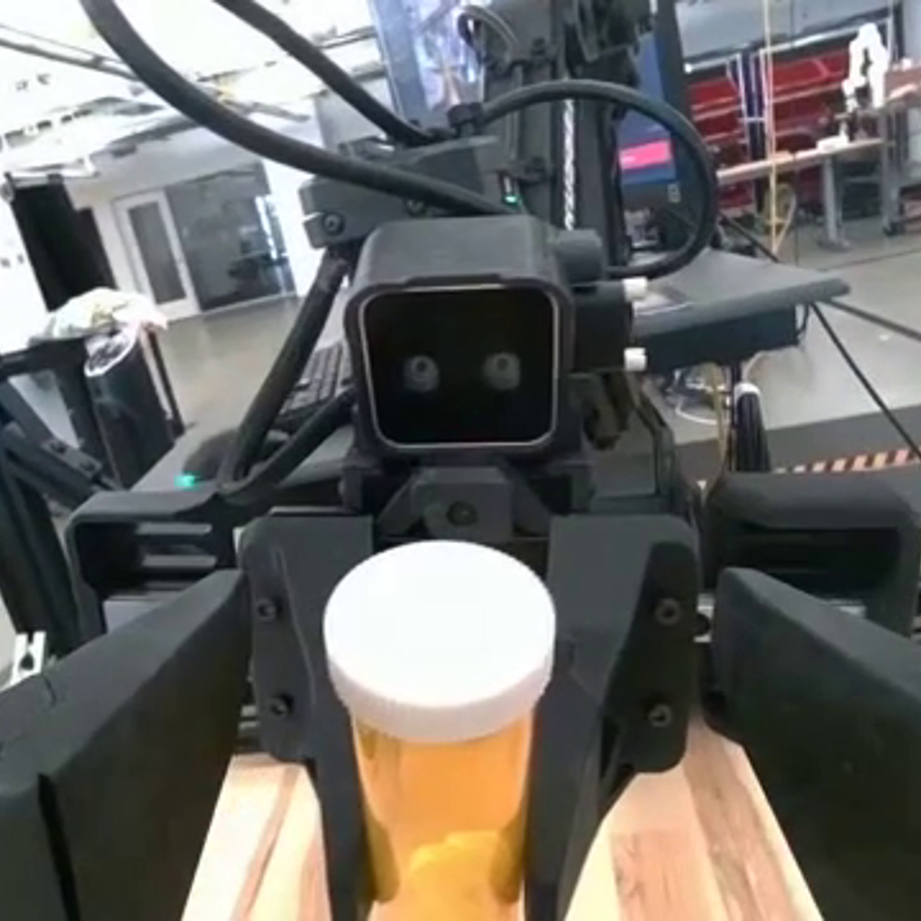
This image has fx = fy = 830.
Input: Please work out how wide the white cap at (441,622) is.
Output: Approx. 2.8 cm
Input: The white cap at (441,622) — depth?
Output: Approx. 10.4 cm
